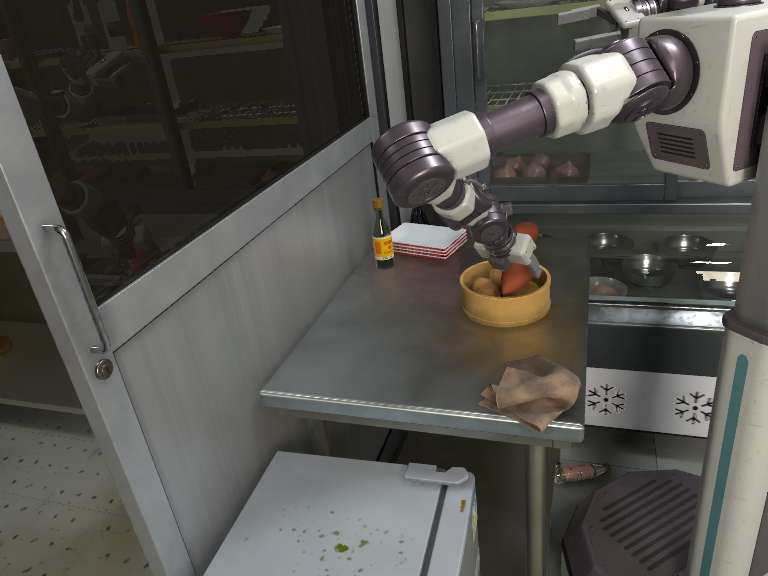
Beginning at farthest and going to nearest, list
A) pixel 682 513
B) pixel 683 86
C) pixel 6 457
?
pixel 6 457 > pixel 682 513 > pixel 683 86

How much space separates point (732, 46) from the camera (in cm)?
84.1

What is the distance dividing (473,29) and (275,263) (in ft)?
3.161

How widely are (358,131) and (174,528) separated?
1109 millimetres

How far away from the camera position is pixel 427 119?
2256 mm

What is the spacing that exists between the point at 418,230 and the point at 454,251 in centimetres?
16.3

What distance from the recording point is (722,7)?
92.9cm

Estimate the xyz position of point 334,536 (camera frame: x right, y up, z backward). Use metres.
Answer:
(-0.085, -0.425, -1.031)

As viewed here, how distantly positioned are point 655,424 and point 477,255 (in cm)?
83.7

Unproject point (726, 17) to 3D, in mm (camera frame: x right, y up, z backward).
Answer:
(475, 375, -836)

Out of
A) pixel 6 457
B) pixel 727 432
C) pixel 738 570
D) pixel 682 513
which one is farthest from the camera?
pixel 6 457

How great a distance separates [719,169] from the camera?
3.086ft

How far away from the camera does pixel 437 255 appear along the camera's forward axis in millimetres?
1610

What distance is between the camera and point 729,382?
3.421ft

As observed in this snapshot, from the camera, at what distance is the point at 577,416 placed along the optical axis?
1016 mm

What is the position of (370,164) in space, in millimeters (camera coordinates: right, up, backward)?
(-40, 368, -1800)

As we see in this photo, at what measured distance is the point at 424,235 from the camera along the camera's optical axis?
1714mm

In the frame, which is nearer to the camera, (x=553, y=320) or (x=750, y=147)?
(x=750, y=147)

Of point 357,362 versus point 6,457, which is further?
point 6,457

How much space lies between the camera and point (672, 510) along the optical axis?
1485 millimetres

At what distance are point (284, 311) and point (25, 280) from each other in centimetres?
217.7

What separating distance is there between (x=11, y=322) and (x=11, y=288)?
0.176 meters

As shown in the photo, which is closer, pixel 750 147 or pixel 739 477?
pixel 750 147
